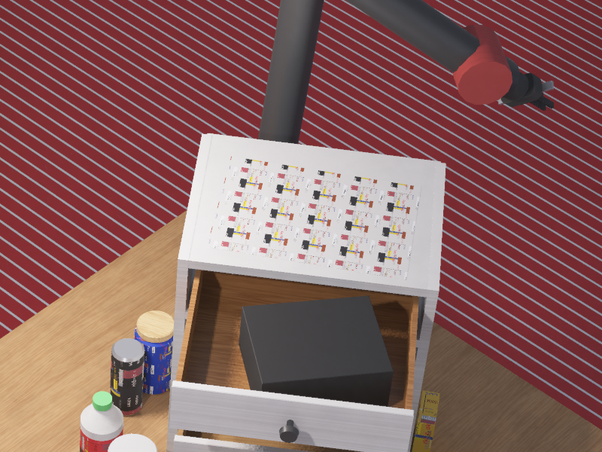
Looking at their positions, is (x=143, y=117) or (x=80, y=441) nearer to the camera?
(x=80, y=441)

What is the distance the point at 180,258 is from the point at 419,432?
545 millimetres

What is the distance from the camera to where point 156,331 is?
3.286 metres

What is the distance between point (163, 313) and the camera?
3.317 m

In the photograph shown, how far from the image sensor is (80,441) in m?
3.211

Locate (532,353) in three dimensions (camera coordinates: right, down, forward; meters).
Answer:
(0.545, 0.300, 4.814)

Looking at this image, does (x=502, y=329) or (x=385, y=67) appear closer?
(x=502, y=329)

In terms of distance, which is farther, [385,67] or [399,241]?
[385,67]

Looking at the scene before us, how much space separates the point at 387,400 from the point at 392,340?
13.9 centimetres

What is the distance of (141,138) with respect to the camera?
5.269 meters

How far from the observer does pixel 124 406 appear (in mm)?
3311

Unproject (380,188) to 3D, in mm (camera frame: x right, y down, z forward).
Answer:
(122, -57, 3131)

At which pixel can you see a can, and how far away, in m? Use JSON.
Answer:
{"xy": [127, 375], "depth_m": 3.262}

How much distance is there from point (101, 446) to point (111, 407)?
0.064m

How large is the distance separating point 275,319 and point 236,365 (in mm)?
96

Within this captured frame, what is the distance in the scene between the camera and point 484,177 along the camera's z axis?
207.45 inches

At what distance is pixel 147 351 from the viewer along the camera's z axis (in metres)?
3.297

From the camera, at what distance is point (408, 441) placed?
9.352ft
